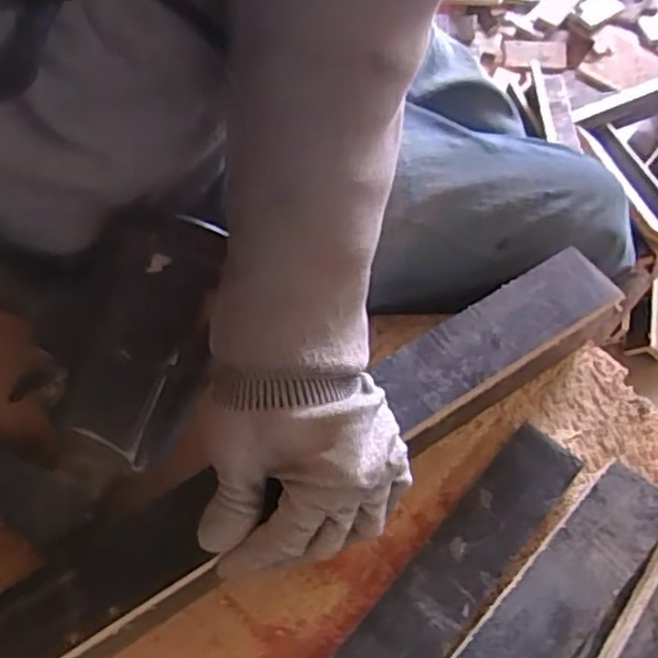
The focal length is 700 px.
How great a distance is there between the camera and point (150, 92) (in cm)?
37.9

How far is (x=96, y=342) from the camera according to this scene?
396mm

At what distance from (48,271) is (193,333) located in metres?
0.114

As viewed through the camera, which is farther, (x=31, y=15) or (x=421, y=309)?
(x=421, y=309)

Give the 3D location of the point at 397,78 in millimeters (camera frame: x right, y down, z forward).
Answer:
(30, -112, 343)

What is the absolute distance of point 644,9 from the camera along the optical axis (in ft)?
5.598

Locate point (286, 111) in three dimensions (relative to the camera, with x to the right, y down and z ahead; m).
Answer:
(-0.021, -0.096, 0.336)

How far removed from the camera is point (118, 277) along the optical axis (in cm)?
40.2

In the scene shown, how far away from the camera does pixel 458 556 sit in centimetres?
43.0

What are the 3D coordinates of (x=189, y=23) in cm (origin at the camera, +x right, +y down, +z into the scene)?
(-7.4, -15.3, 38.1)

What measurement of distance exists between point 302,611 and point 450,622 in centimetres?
9.0

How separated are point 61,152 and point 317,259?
0.493ft

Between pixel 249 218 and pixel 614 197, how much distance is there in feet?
1.073

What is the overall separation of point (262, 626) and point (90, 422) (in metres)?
0.161

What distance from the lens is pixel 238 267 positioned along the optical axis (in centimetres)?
34.8

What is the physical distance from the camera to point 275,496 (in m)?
0.363

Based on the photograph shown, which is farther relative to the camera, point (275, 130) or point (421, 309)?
point (421, 309)

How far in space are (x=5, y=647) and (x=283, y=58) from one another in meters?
0.320

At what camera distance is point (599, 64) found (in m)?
1.606

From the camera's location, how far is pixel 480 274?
1.684ft
